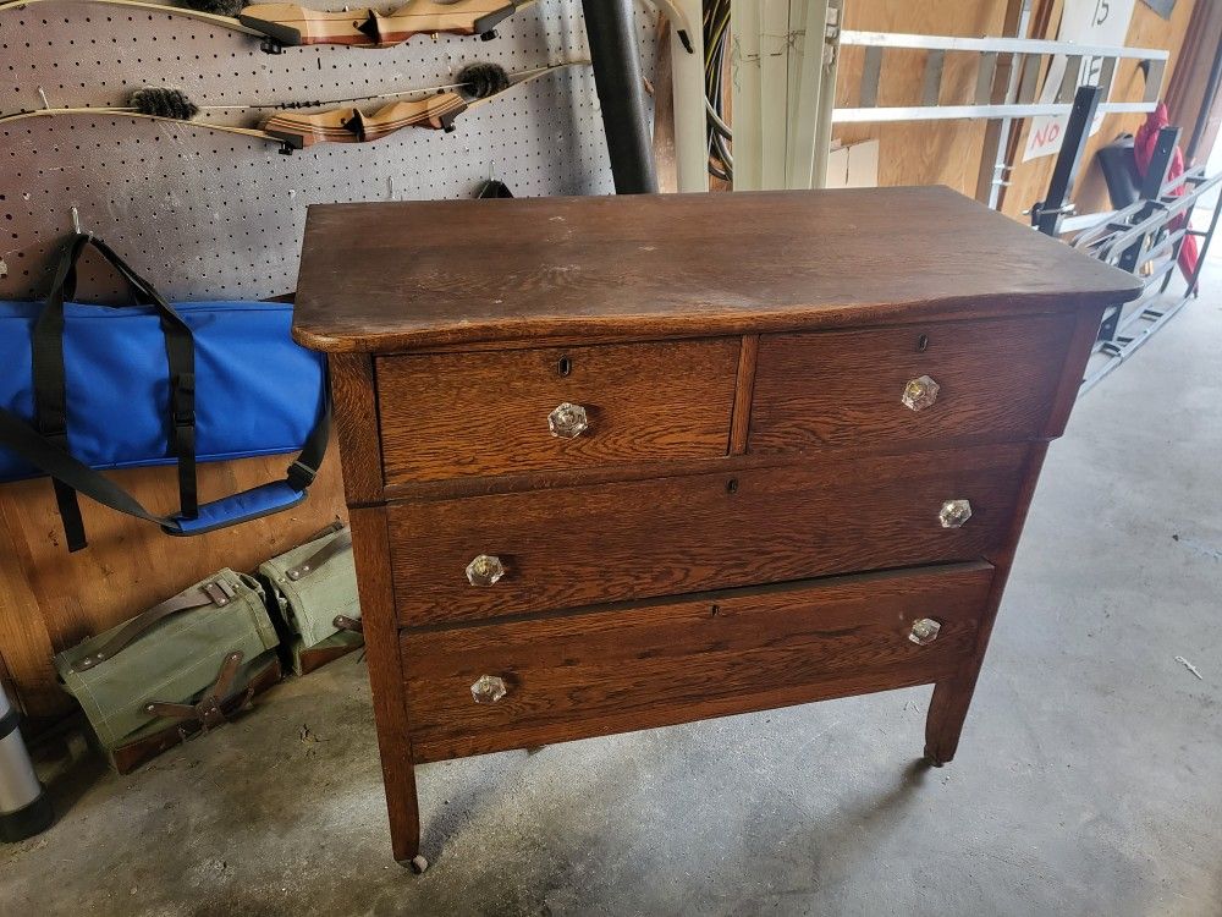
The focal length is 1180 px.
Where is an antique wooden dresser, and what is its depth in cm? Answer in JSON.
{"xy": [681, 451], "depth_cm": 142.0}
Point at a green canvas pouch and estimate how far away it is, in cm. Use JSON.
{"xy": [170, 660], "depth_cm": 185.6}
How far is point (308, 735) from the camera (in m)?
1.932
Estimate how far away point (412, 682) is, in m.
1.513
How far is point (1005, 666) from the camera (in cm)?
211.4
